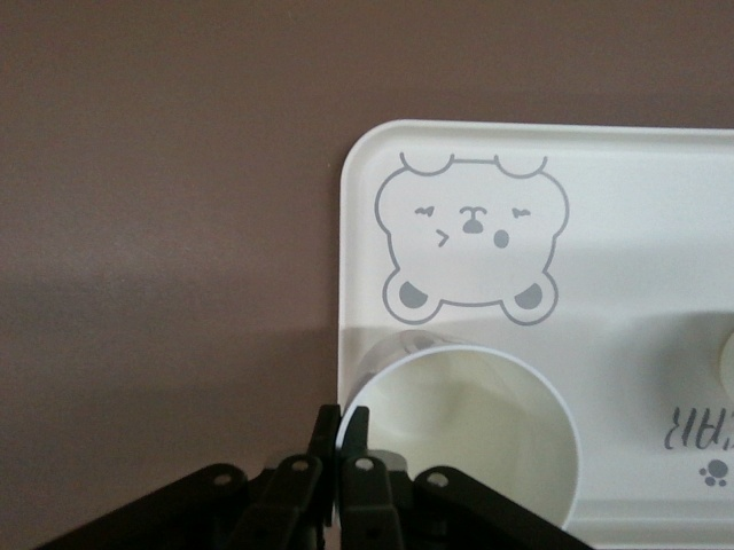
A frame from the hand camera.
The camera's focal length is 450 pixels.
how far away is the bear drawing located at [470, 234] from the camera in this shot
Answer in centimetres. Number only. 23.6
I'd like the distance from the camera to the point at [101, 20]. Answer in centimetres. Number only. 23.1
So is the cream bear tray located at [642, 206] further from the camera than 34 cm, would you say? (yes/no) No.
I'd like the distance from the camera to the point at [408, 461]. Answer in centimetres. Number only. 21.2
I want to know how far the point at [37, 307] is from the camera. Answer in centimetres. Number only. 23.3
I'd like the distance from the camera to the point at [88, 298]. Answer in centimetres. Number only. 23.4
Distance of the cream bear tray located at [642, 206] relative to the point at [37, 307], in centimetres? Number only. 32.9
